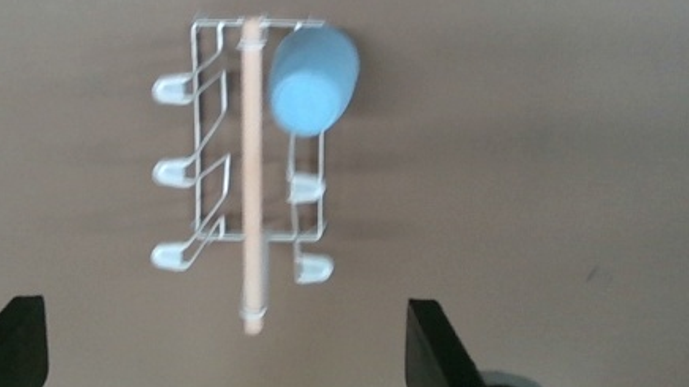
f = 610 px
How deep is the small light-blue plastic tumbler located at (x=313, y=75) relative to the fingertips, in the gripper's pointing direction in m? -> About 0.304 meters.
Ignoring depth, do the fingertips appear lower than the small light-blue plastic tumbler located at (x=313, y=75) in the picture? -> Yes.
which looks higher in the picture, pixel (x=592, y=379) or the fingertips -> The fingertips.
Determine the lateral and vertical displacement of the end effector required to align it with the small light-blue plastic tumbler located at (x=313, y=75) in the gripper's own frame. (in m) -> 0.047 meters right, 0.058 meters up.
